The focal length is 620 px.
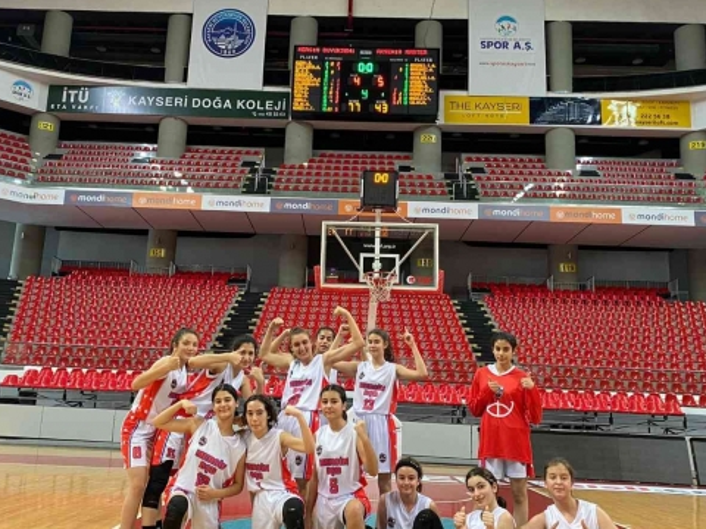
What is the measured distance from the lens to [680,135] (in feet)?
72.0

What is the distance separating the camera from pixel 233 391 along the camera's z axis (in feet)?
14.5

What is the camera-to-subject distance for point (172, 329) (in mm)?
16651

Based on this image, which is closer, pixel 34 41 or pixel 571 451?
pixel 571 451

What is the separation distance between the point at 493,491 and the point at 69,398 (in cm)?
1180

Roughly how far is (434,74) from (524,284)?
849cm

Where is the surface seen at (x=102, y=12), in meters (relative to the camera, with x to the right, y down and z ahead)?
(-9.14, -9.19, 22.07)

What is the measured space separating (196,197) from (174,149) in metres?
3.92

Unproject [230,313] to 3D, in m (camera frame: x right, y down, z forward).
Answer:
(-3.66, 1.46, 18.20)

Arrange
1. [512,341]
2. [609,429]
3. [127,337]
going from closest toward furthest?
[512,341] < [609,429] < [127,337]

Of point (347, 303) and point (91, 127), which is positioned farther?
point (91, 127)

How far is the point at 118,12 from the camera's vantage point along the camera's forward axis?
22007mm

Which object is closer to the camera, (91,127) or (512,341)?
(512,341)

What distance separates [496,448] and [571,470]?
129 cm

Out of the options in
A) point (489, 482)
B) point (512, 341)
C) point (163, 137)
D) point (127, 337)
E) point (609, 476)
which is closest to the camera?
point (489, 482)

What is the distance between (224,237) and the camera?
23.9 metres

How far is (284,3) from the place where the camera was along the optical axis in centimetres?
2211

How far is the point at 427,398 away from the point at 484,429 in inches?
300

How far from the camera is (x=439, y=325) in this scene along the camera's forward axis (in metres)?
17.4

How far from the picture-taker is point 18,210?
1946 cm

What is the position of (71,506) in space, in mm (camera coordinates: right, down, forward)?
(-2835, 2434, 6083)

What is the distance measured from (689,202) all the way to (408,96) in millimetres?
8765

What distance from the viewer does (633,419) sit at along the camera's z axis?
42.8 ft
